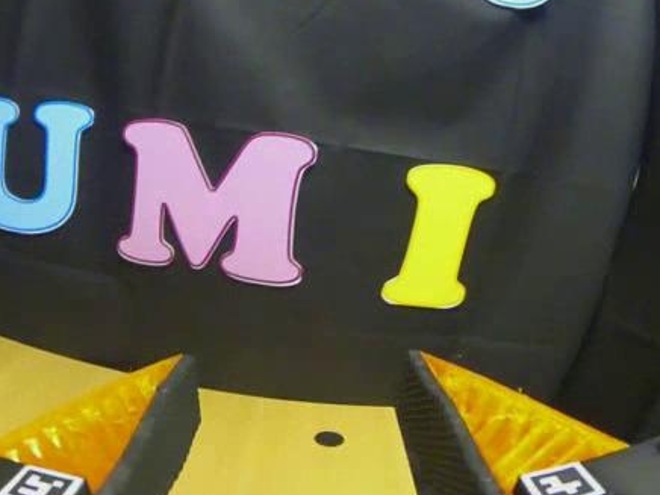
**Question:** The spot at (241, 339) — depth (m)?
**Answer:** ~0.589 m.

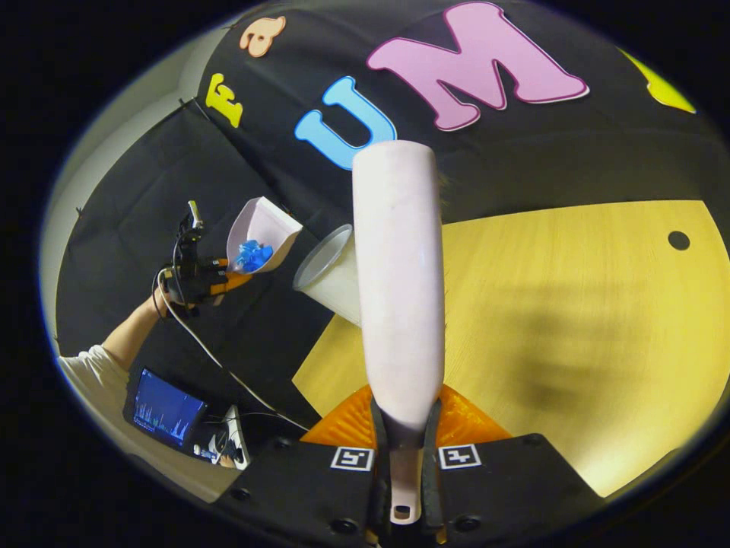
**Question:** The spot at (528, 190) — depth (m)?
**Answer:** ~0.469 m.

